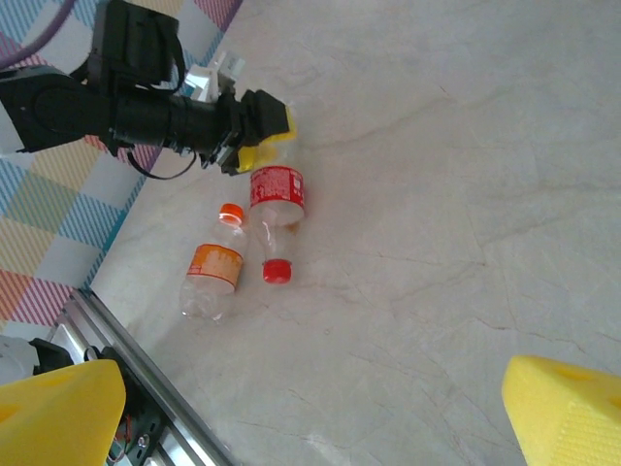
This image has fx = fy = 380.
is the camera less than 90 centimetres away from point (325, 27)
Yes.
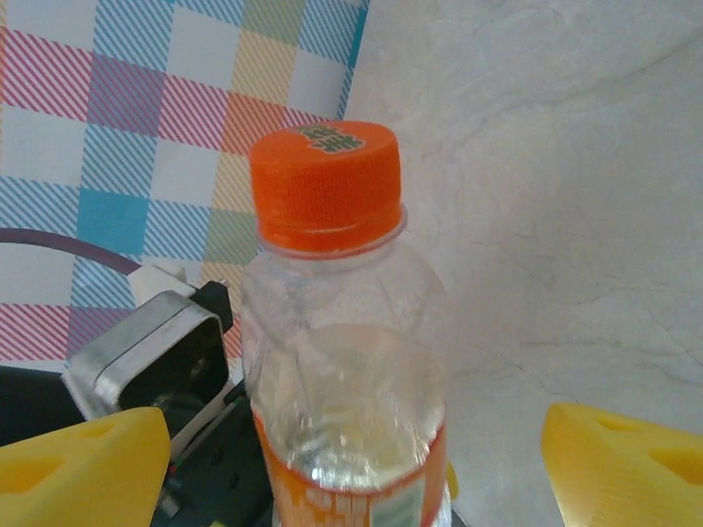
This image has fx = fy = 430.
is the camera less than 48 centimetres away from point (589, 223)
Yes.
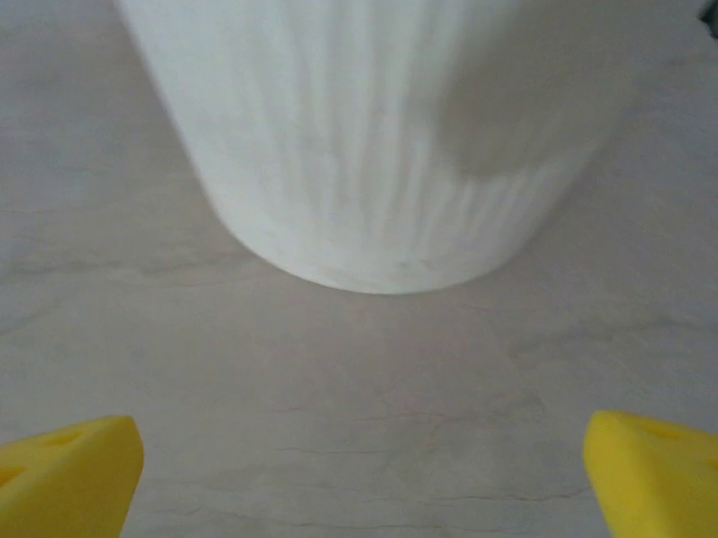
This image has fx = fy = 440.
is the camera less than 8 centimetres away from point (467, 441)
No.
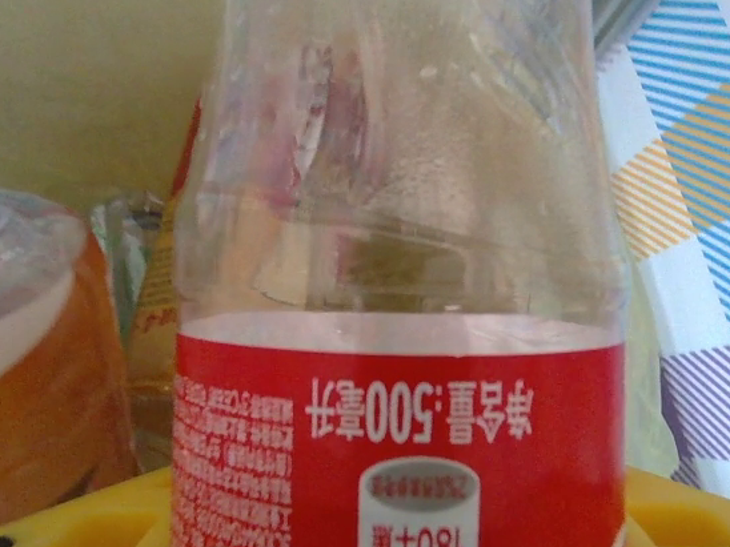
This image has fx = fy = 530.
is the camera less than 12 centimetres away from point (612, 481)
Yes.
